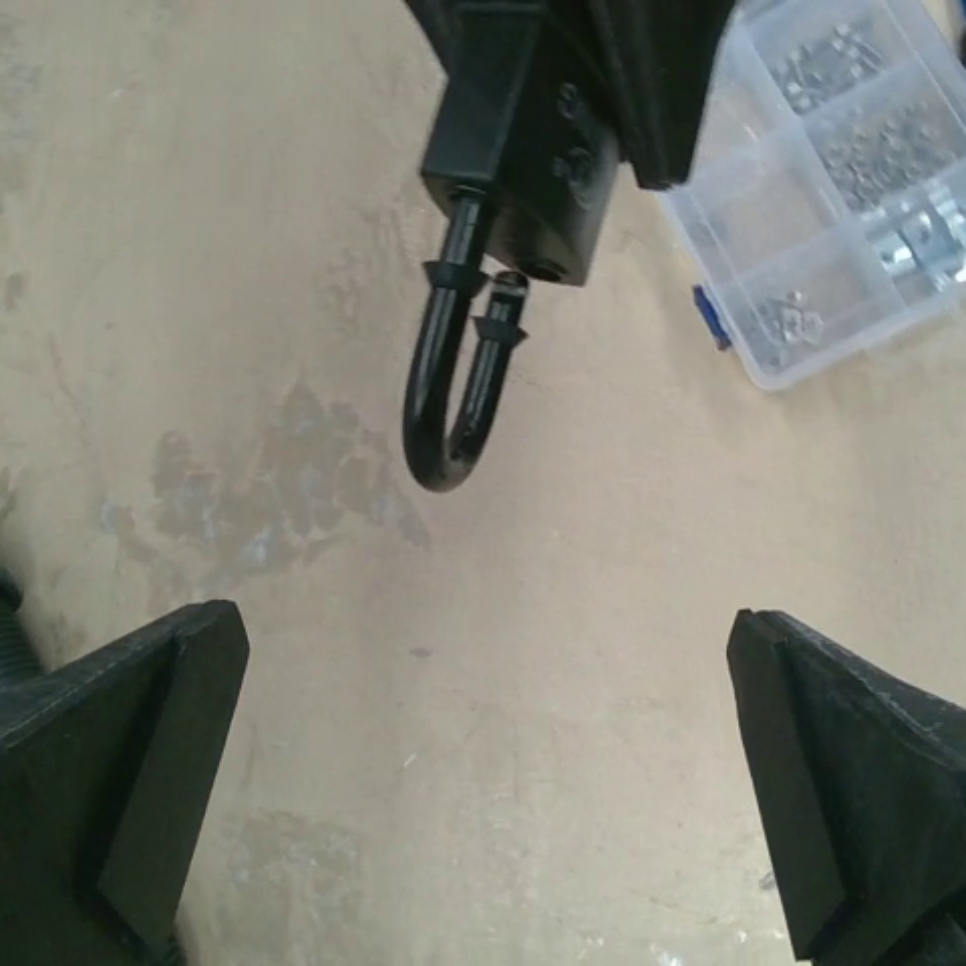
Estimate how far from the lens the plastic box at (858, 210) is. In m, please. Approx. 0.370 m.
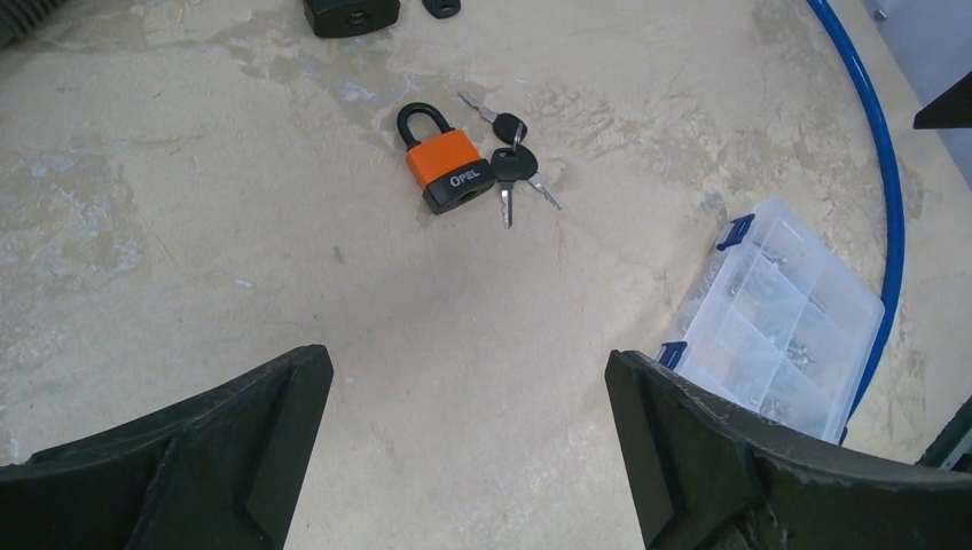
Estimate how far from the lens the padlock at (454, 172) is. In m, please. Approx. 0.304 m.
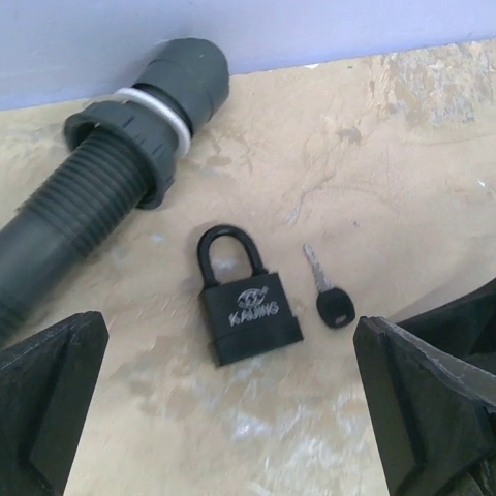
Estimate how far from the lens the black padlock is. In m, please. Approx. 0.269 m.
